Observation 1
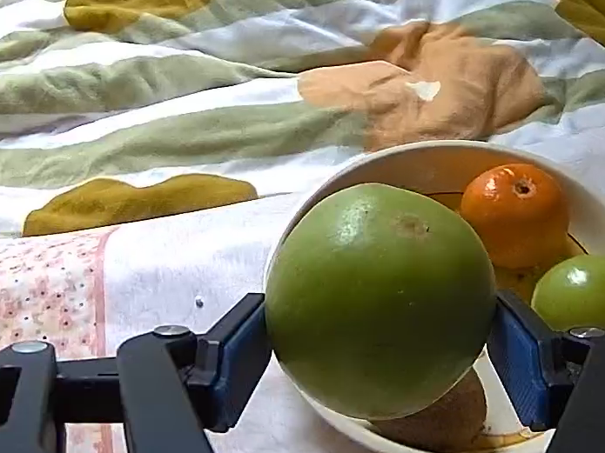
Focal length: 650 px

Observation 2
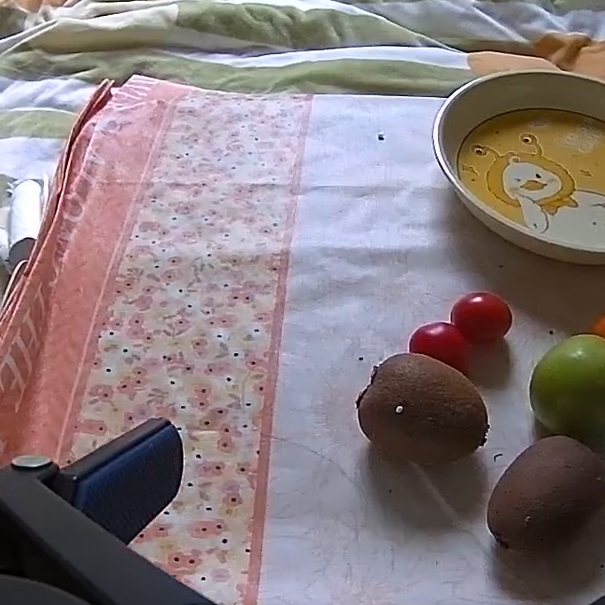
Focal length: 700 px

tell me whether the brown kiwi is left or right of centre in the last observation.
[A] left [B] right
[B] right
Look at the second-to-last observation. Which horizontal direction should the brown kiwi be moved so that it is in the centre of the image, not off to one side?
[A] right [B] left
[B] left
